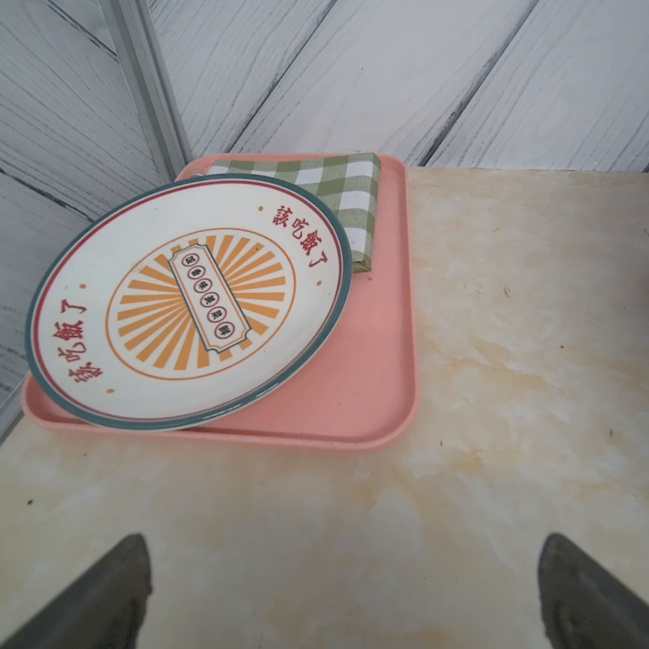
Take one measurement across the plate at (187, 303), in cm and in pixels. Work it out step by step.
Actual size: about 19.5 cm
Edges: (36, 379), (341, 226)
Apparent size = sqrt((341 - 36)^2 + (379 - 226)^2) = 341 px
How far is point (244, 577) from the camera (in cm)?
16.2
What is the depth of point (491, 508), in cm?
17.7
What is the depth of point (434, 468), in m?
0.190
